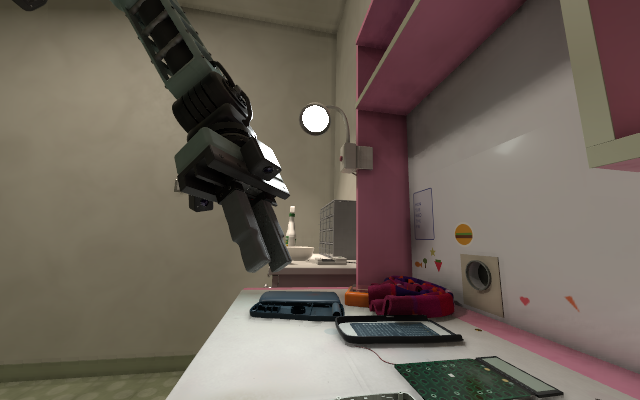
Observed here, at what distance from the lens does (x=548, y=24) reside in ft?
1.121

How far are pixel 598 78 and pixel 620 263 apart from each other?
0.216 metres

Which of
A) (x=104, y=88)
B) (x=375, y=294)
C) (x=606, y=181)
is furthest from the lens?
(x=104, y=88)

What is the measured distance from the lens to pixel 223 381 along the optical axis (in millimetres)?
207

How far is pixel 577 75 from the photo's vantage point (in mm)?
193

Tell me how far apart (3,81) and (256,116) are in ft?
5.294

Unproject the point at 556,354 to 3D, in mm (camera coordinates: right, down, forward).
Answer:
(284, 186, 277)

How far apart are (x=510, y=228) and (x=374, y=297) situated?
0.257m

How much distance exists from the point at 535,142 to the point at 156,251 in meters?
1.864

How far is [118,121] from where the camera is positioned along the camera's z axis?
159.4 cm

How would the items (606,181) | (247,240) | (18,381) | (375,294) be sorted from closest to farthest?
(247,240) → (606,181) → (375,294) → (18,381)

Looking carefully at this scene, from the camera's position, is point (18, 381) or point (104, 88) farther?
point (104, 88)

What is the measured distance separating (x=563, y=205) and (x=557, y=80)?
0.177 metres

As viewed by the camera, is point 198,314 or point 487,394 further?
point 198,314

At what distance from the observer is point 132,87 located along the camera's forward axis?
1647 millimetres

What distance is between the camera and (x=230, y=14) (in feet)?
6.119

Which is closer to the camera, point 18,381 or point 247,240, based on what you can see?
point 247,240

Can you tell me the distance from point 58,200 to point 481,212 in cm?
221.1

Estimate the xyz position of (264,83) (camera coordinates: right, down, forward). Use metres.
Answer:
(-0.440, -0.924, 1.828)

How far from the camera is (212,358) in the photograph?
0.245 metres

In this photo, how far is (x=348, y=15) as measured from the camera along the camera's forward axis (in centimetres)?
164.5

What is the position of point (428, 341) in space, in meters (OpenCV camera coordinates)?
(0.138, 0.180, 0.293)

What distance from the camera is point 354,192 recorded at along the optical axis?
128.7 centimetres
